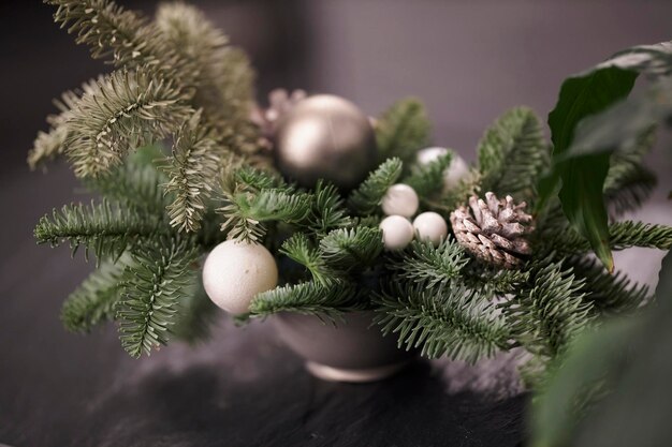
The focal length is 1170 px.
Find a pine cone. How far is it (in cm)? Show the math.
Location: (493, 229)
Endpoints: (453, 211), (530, 249)
Apparent size = sqrt((530 - 453)^2 + (249 - 211)^2) = 86 px
True size ≈ 5.1 cm
Depth = focal length * true size / apparent size = 1170 * 5.1 / 86 = 69.4 cm
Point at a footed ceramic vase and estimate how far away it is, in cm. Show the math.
Location: (342, 347)
Endpoints: (277, 330), (410, 361)
Apparent size = sqrt((410 - 277)^2 + (361 - 330)^2) = 137 px
True size ≈ 8.8 cm
Depth = focal length * true size / apparent size = 1170 * 8.8 / 137 = 75.2 cm
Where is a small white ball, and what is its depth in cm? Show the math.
Location: (238, 274)
Endpoints: (207, 294), (271, 254)
Apparent size = sqrt((271 - 207)^2 + (294 - 254)^2) = 75 px
True size ≈ 4.5 cm
Depth = focal length * true size / apparent size = 1170 * 4.5 / 75 = 70.2 cm
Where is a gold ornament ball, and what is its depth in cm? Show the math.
Location: (326, 143)
Endpoints: (277, 134), (377, 151)
Apparent size = sqrt((377 - 277)^2 + (151 - 134)^2) = 101 px
True size ≈ 6.5 cm
Depth = focal length * true size / apparent size = 1170 * 6.5 / 101 = 75.3 cm
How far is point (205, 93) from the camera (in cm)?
79.6
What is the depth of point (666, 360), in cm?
53.9
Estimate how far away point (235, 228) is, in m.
0.696
